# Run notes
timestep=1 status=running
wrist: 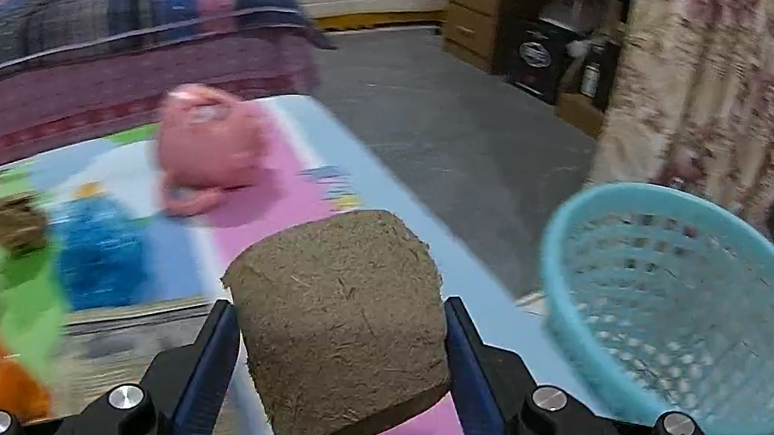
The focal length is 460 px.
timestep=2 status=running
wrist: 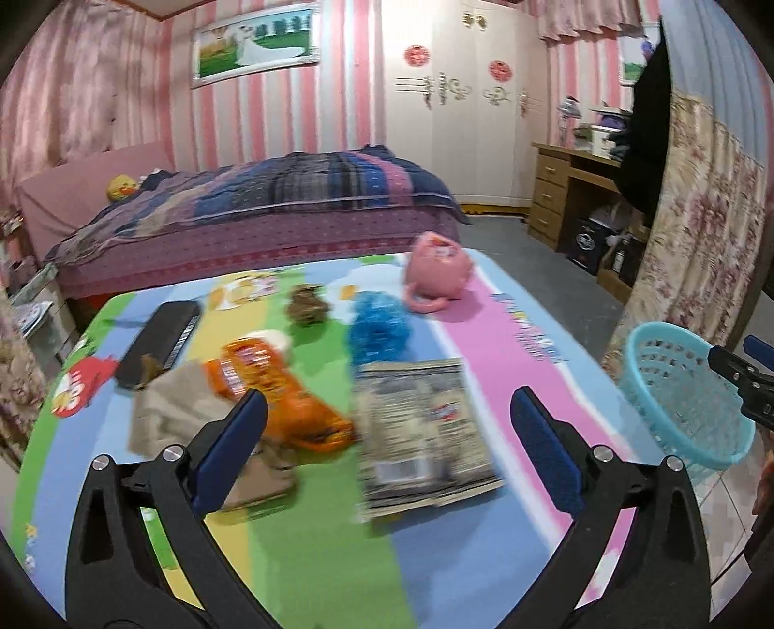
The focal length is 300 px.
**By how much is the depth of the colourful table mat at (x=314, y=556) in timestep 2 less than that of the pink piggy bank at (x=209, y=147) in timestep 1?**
192mm

